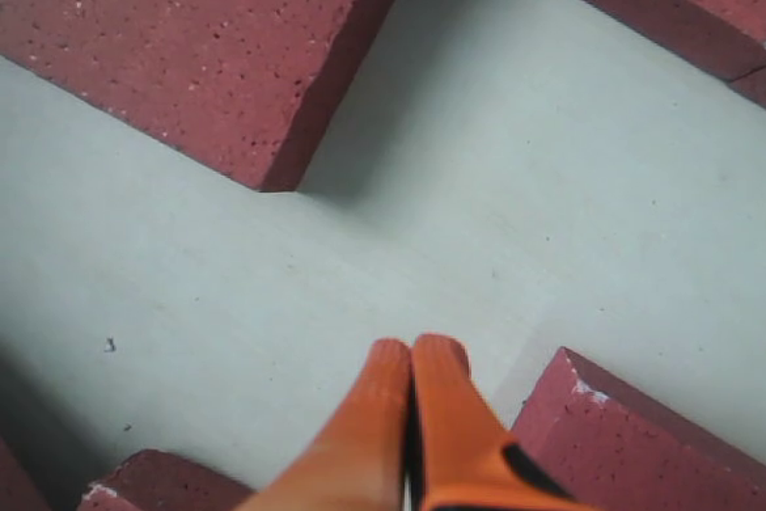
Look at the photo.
how far do my fingers have to go to hit the red brick at column 159, row 497, each way
Reply in plain English.
Looks like 9.4 cm to the left, 11.1 cm down and 9.0 cm forward.
